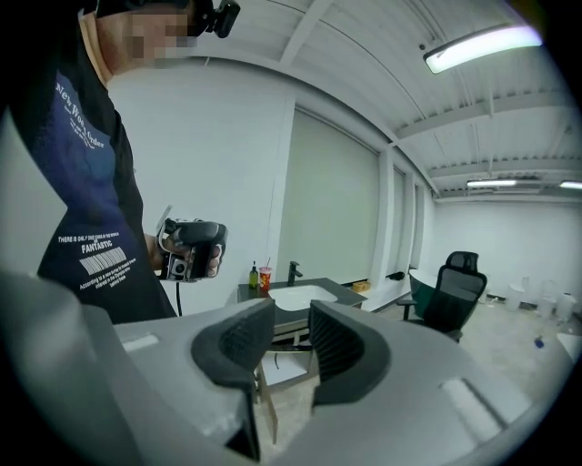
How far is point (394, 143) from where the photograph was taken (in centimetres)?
161.5

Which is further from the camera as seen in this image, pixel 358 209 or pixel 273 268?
pixel 358 209

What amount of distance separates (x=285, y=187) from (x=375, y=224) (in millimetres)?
1436

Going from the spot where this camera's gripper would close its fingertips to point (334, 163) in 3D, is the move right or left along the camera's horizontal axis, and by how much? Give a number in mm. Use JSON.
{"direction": "right", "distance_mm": 463}

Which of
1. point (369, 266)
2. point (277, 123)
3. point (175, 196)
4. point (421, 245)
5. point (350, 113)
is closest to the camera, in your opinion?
point (175, 196)

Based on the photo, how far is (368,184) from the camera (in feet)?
5.705

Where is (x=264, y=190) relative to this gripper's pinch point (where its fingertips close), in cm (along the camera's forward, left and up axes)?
(90.4, 22.7, 37.5)

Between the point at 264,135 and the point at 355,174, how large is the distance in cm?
121.3

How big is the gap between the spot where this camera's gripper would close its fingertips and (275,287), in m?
0.924

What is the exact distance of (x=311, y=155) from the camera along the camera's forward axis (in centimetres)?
132.1

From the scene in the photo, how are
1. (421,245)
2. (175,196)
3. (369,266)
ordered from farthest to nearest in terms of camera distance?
(421,245)
(369,266)
(175,196)

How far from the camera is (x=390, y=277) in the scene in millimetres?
2213

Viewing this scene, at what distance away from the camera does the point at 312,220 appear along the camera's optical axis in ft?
4.493

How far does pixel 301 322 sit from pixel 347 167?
1690mm

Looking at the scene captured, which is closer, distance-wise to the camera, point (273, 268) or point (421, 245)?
point (273, 268)

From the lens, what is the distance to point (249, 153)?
0.938 meters

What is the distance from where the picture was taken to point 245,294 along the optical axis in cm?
78.1

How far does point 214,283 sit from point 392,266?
2777 millimetres

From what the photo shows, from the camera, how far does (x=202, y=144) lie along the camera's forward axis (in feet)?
2.566

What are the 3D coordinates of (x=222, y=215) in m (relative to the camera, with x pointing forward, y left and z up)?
(0.897, 0.511, 0.123)

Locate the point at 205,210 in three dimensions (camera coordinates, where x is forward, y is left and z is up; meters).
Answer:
(0.843, 0.620, 0.152)

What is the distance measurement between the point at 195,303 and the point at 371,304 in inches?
83.40

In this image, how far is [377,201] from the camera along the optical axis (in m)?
1.853

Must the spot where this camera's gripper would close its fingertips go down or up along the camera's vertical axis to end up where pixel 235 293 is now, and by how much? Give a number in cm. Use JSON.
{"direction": "down", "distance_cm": 41.6}

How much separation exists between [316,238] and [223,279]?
0.938 metres

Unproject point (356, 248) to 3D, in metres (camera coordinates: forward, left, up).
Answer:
(1.692, -0.811, -0.200)

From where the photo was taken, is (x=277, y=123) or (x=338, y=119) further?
(x=338, y=119)
